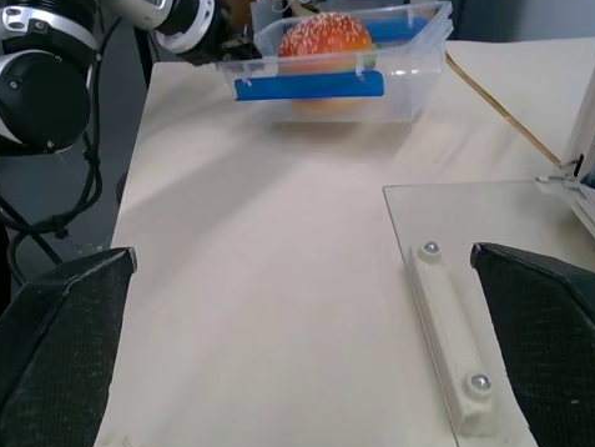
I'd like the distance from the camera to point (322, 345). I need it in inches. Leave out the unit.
11.5
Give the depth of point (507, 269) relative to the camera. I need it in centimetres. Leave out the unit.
9.0
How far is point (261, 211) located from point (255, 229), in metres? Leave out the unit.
0.023
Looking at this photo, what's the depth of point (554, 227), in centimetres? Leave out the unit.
37.5
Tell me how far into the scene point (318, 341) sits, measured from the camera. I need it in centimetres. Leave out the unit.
29.5
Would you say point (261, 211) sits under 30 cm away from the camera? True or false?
false
